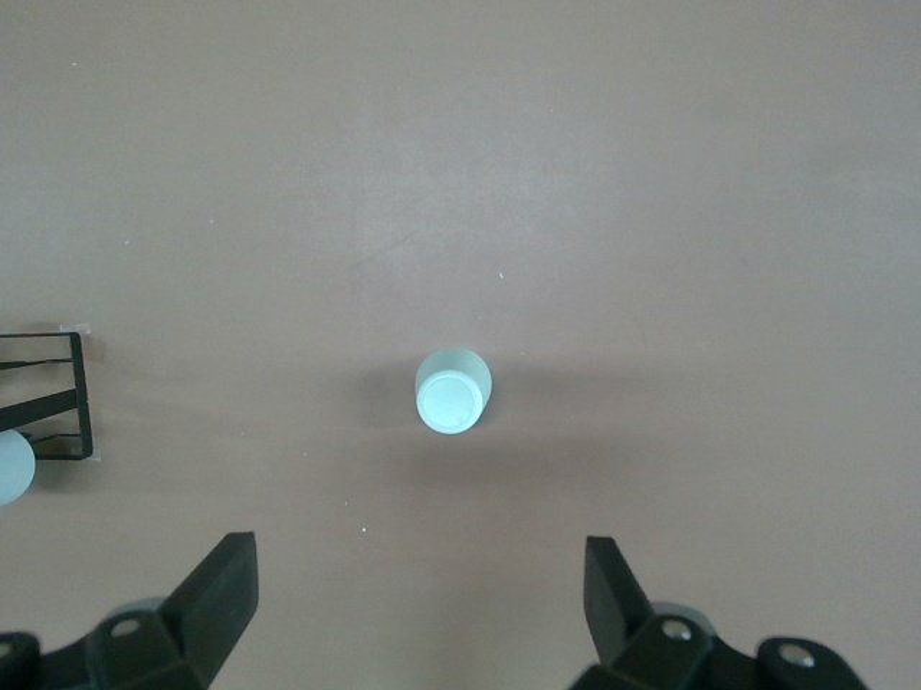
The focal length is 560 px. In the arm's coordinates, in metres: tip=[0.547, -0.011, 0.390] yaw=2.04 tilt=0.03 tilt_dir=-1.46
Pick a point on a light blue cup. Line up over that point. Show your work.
Light blue cup: at (452, 377)
Where the gripper would land: (459, 380)
Error right in the picture ~ -0.006 m
Error up in the picture ~ 0.003 m
Picture right, in the arm's axes = (cos(yaw), sin(yaw)) = (cos(2.04), sin(2.04)) = (-0.452, 0.892)
Picture up, in the arm's axes = (-sin(yaw), cos(yaw)) = (-0.892, -0.452)
Move = error right * picture right + error up * picture up = -0.006 * (-0.452, 0.892) + 0.003 * (-0.892, -0.452) = (0.000, -0.007) m
Goal = tip + move = (0.547, -0.011) + (0.000, -0.007) = (0.547, -0.018) m
Length of the move = sqrt(0.000**2 + (-0.007)**2) = 0.007 m
Lined up before moving (within 0.02 m)? 0.007 < 0.02, so yes
